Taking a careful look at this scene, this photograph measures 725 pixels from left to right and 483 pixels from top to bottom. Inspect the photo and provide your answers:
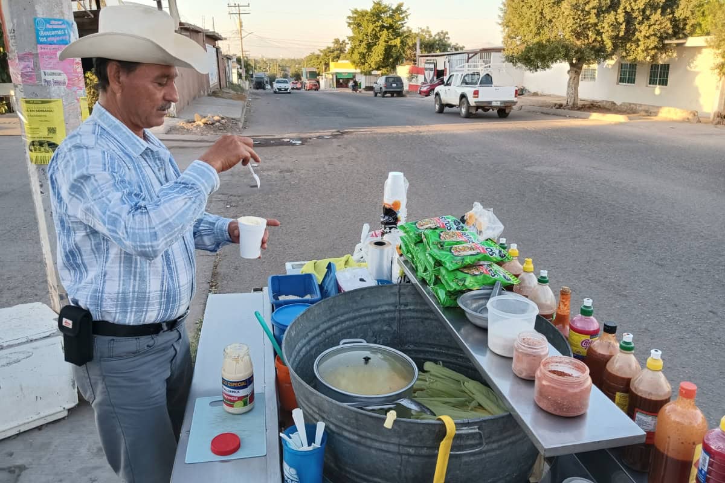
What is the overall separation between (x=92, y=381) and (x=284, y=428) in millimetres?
779

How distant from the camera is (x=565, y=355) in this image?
5.71 ft

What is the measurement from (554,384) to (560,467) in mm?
833

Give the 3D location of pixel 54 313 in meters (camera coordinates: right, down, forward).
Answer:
(-2.08, 0.49, 3.61)

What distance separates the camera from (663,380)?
178cm

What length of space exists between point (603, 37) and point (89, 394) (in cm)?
2299

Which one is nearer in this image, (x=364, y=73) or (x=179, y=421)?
(x=179, y=421)

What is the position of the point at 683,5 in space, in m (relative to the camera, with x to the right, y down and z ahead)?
(11.91, -8.79, 19.84)

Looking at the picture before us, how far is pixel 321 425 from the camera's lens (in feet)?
5.45

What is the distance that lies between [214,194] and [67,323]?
23.9 ft

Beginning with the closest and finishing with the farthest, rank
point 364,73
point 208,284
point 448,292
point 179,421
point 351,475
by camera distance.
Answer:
1. point 351,475
2. point 448,292
3. point 179,421
4. point 208,284
5. point 364,73

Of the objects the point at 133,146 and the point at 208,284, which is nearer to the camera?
the point at 133,146

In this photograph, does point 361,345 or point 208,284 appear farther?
point 208,284

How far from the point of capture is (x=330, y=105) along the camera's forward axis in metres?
30.2

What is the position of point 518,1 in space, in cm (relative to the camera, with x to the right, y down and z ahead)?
(672, -1033, 2298)

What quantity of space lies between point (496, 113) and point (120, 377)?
22363 millimetres

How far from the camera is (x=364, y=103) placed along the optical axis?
102 ft

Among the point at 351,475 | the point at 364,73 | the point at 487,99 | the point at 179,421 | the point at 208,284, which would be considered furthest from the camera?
the point at 364,73

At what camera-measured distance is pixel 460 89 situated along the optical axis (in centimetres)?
2127

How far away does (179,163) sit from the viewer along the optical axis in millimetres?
11586

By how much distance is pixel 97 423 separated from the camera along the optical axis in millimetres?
2172

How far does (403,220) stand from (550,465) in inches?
73.1

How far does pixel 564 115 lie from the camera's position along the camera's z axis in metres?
22.3
